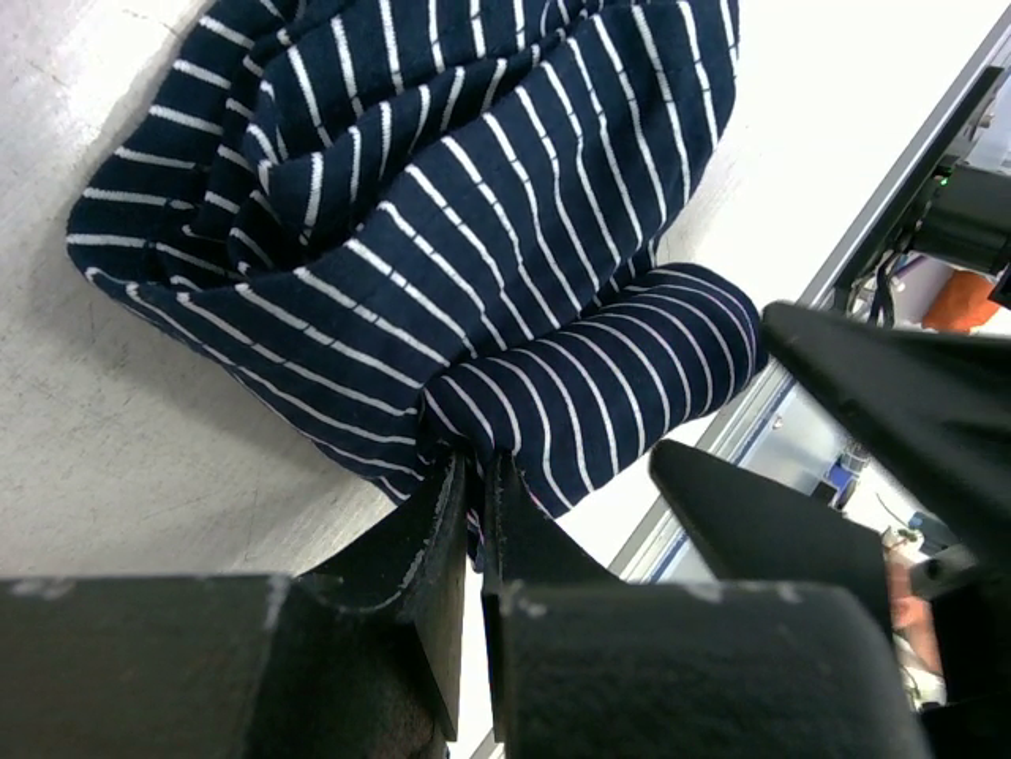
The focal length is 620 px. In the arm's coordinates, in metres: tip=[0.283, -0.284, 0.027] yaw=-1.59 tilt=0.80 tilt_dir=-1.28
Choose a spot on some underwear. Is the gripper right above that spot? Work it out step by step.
Underwear: pixel (476, 222)
Going straight down, the gripper lands at: (437, 424)
Gap right in the image ≈ -0.006 m, after correcting for the viewing angle (in raw pixels, the point is right of the landing spot)
Gap up in the image ≈ 0.064 m
Image right, in the arm's axes = (cos(yaw), sin(yaw)) = (cos(-1.59), sin(-1.59)) = (-0.019, -1.000)
Image up, in the arm's axes = (-sin(yaw), cos(yaw)) = (1.000, -0.019)
Move = gap right × image right + gap up × image up = -0.006 × (-0.019, -1.000) + 0.064 × (1.000, -0.019) = (0.064, 0.005) m
New position = tip + move = (0.283, -0.284) + (0.064, 0.005) = (0.347, -0.279) m
Length of the move = √(0.064² + 0.005²) = 0.064 m
Lined up (within 0.02 m)? 0.064 ≥ 0.02, so no
